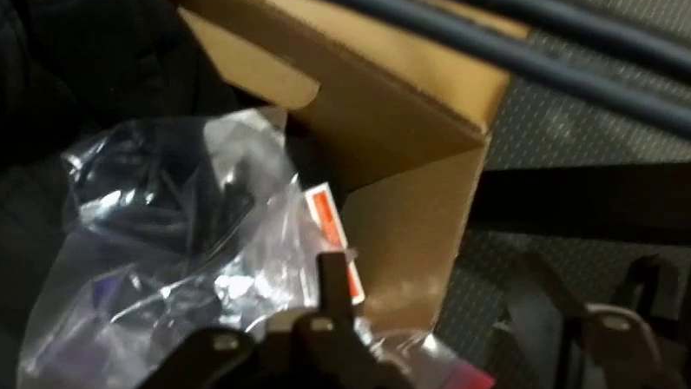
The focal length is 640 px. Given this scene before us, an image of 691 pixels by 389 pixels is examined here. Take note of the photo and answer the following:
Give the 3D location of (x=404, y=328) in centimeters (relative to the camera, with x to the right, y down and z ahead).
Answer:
(4.0, 9.1, 42.9)

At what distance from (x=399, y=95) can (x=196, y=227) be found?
0.149m

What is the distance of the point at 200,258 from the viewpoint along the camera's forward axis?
1.189 feet

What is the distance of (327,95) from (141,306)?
18.5 centimetres

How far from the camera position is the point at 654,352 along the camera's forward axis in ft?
0.386

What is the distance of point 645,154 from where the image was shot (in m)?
1.504

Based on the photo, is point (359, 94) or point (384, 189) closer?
point (359, 94)

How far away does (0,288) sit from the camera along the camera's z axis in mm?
322

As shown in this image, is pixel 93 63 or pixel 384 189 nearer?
pixel 93 63

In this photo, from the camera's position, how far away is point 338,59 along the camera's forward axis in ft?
1.256

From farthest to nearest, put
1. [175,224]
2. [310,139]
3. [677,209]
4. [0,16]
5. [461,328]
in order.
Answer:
[461,328]
[677,209]
[310,139]
[175,224]
[0,16]

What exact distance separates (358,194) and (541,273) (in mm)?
386

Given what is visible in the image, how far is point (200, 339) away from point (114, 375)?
0.237m

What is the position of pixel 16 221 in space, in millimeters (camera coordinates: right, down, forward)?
(-170, 14, 322)

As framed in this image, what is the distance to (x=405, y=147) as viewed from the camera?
18.15 inches

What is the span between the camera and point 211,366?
0.358 feet

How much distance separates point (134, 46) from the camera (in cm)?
34.5

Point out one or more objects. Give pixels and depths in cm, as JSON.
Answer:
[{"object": "bag", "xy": [177, 268], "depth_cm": 35.5}, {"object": "box", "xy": [409, 241], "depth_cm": 46.0}]
